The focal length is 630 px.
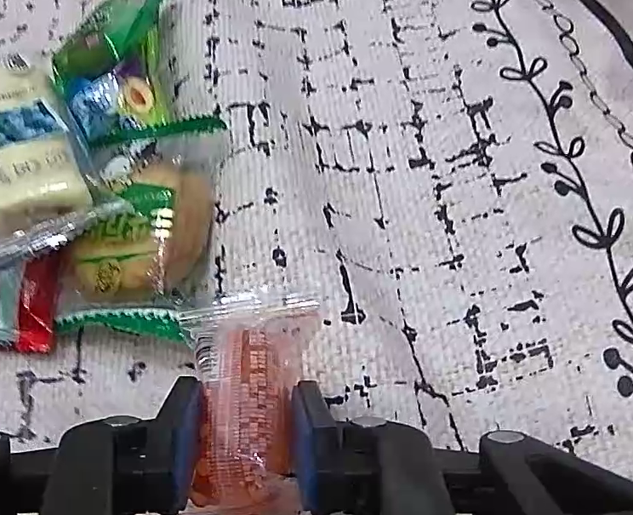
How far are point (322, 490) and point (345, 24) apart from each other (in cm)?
22.5

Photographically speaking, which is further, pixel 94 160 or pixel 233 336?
pixel 94 160

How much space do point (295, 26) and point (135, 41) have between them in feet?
0.253

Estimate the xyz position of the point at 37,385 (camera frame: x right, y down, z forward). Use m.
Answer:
(-0.093, 0.044, 0.197)

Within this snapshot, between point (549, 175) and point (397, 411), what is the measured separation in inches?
3.76

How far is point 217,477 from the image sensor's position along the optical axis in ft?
0.410

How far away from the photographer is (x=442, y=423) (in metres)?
0.167

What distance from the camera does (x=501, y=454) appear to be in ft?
0.285

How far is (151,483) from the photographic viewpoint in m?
0.088

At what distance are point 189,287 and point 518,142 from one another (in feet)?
0.407

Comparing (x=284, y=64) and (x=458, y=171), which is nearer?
(x=458, y=171)

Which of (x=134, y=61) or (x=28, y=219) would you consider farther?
(x=134, y=61)

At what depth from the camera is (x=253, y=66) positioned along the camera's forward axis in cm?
23.8

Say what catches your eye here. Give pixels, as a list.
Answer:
- orange clear-wrapped snack packet (246, 404)

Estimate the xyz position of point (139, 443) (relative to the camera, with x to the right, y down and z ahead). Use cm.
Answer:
(-2.8, 3.0, 9.6)

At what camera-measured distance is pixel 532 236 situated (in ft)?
0.640

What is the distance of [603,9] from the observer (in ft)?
0.828

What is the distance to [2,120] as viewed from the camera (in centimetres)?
21.1
